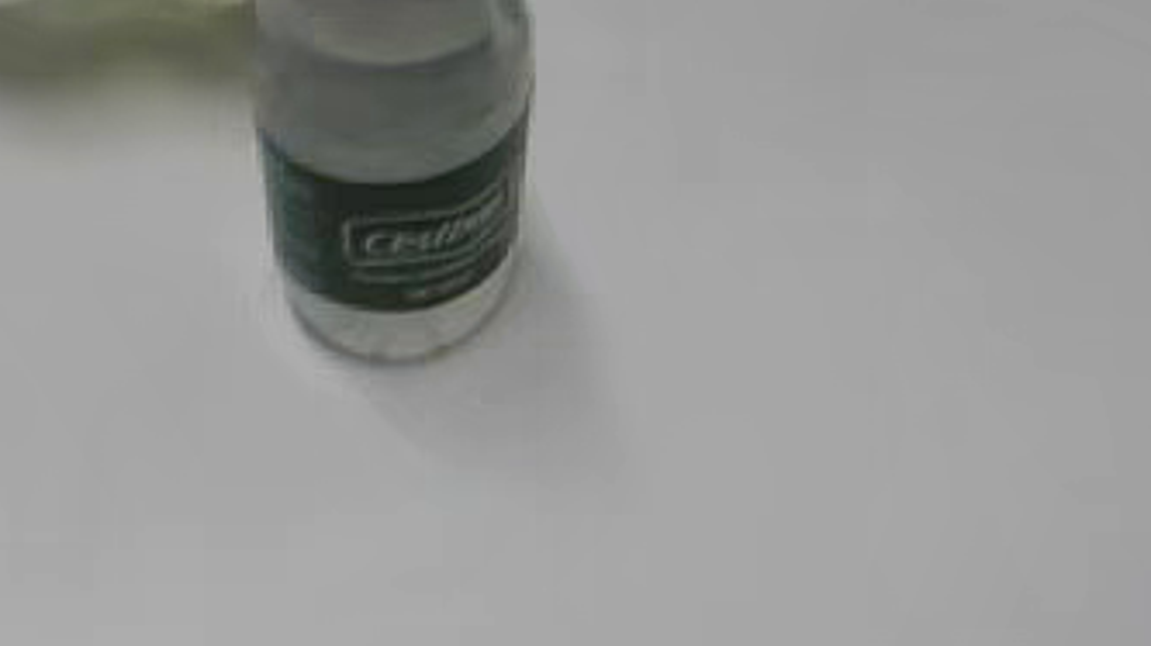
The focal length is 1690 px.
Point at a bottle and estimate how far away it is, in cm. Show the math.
Position in the image: (395, 63)
Edge pixels: (258, 21), (528, 9)
Apparent size = sqrt((528 - 258)^2 + (21 - 9)^2) = 270 px
Actual size: about 5.5 cm
Depth = focal length * actual size / apparent size = 1690 * 5.5 / 270 = 34.4 cm
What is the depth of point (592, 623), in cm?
39.4
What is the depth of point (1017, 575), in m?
0.402
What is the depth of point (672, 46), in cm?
48.1
